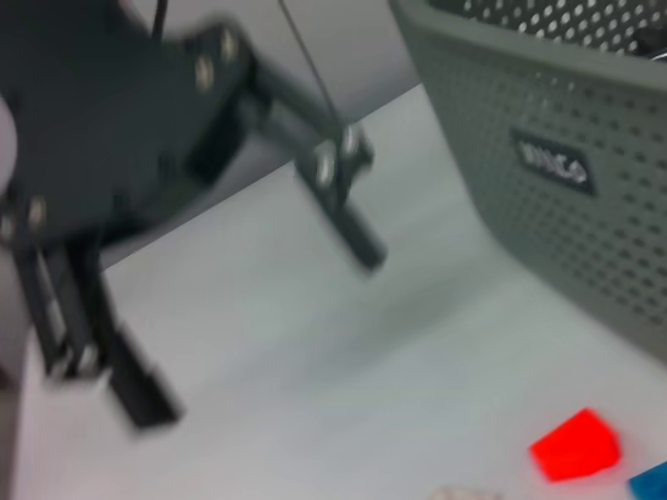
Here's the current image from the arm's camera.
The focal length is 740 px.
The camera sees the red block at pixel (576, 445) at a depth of 30.3 cm.
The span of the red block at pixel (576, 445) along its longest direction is 3.4 cm.
